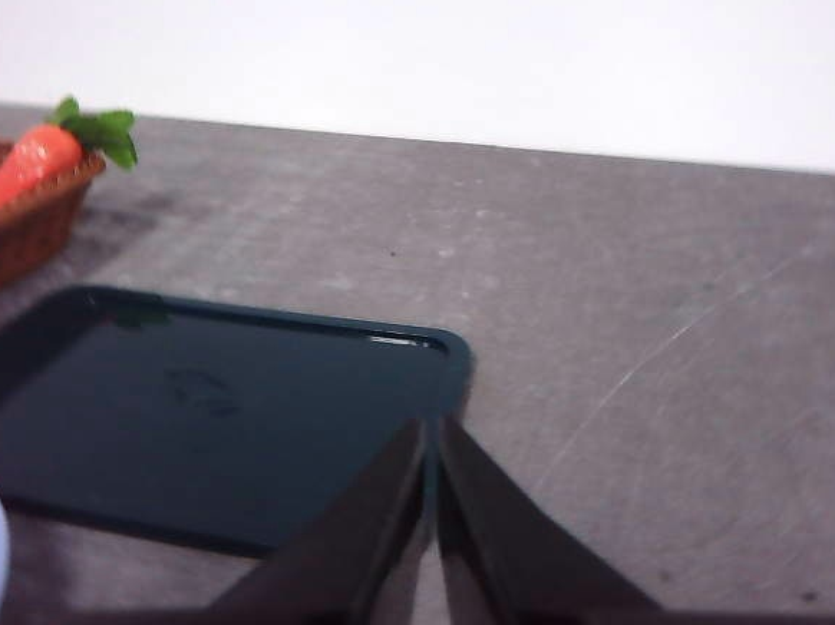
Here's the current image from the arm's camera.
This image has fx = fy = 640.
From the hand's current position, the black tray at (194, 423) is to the left.
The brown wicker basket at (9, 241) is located 38.8 cm from the end effector's fingertips.
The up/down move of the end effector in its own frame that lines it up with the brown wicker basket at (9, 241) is 5.3 cm down.
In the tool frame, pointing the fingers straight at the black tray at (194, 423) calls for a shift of 11.4 cm left and 10.8 cm down.
